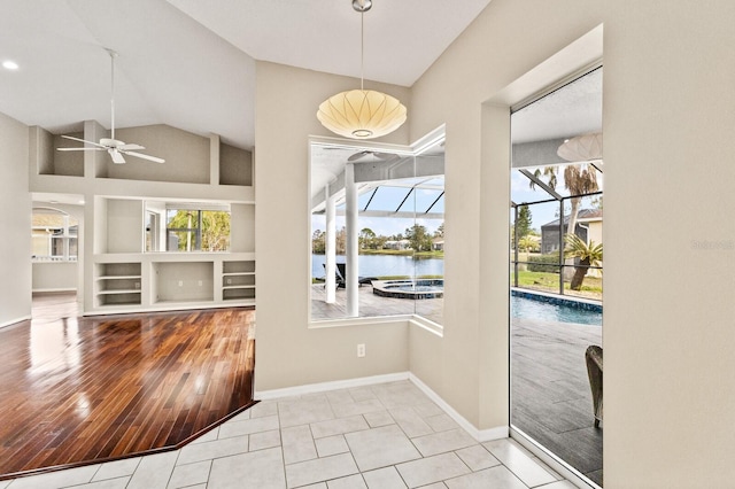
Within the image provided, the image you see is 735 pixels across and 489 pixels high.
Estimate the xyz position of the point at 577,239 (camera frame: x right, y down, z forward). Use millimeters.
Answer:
(1201, -30, 1904)

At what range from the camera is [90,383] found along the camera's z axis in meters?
3.42

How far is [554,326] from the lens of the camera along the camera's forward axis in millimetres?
2145

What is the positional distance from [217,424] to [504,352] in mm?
2251

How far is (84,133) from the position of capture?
679cm

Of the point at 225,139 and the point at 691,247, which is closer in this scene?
the point at 691,247

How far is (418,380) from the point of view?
3275 mm

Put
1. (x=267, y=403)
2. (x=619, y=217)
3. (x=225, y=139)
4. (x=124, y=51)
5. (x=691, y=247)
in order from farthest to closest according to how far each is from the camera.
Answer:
(x=225, y=139) → (x=124, y=51) → (x=267, y=403) → (x=619, y=217) → (x=691, y=247)

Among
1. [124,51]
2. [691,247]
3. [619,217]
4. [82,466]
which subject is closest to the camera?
[691,247]

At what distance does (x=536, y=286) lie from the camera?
2.26 meters

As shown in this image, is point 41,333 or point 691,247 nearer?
point 691,247

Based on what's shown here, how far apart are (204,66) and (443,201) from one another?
11.9 feet

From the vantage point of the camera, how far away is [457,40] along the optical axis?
260 centimetres

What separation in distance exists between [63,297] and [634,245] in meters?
11.4

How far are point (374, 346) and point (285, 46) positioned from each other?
2850mm

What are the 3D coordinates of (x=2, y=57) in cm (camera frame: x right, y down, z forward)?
(-486, -249, 443)

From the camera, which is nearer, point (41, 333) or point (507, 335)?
point (507, 335)

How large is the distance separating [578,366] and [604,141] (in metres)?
1.31

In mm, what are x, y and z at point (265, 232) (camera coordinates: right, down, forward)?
(-925, -110, 3025)

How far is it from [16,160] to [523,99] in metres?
8.28

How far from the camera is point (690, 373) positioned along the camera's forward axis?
121 cm

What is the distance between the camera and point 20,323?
597 centimetres

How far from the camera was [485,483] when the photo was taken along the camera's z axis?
193 cm
